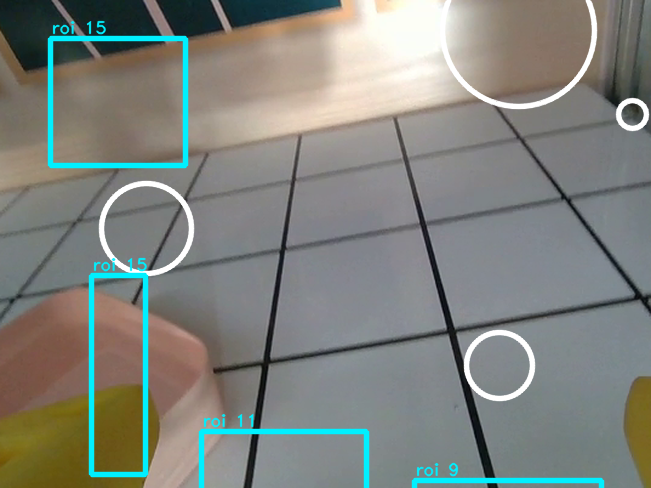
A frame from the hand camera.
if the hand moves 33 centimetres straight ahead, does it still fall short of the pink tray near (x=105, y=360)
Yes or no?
no
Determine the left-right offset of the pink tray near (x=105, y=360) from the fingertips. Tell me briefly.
From here, 15.9 centimetres to the left.
